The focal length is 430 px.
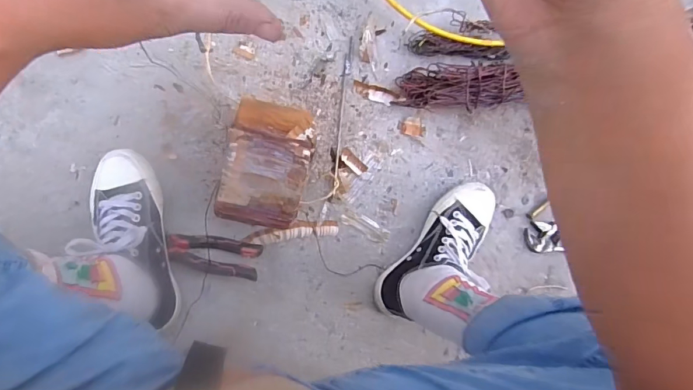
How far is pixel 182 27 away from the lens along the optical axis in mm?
192

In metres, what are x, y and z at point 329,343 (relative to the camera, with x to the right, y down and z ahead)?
(-0.028, 0.230, 0.673)

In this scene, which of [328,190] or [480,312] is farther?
[328,190]

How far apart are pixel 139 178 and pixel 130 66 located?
0.567 ft

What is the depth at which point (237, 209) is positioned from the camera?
0.512 metres

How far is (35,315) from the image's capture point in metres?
0.305

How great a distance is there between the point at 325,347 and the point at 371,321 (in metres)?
0.084

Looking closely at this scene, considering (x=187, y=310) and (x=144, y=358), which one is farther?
(x=187, y=310)

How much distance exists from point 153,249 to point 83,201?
143 mm

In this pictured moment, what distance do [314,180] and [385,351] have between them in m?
0.294

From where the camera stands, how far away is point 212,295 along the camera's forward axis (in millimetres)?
618

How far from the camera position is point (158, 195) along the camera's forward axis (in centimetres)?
57.2

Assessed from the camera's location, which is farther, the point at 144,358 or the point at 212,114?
the point at 212,114

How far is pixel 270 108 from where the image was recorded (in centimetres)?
52.8

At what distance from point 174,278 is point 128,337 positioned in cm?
23.4

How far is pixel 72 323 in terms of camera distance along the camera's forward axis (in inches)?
12.71

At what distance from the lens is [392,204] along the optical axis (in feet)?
2.298

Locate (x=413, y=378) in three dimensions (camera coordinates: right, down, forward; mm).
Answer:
(63, 176, 425)

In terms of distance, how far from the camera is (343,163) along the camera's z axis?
0.679 m

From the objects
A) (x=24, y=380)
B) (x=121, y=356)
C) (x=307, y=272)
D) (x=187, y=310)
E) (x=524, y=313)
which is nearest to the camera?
(x=24, y=380)

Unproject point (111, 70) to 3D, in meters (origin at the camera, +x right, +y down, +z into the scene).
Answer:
(-0.341, -0.181, 0.582)

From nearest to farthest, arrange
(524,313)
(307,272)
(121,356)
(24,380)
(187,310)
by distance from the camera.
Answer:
(24,380) → (121,356) → (524,313) → (187,310) → (307,272)

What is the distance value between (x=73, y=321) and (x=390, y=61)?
57.0 centimetres
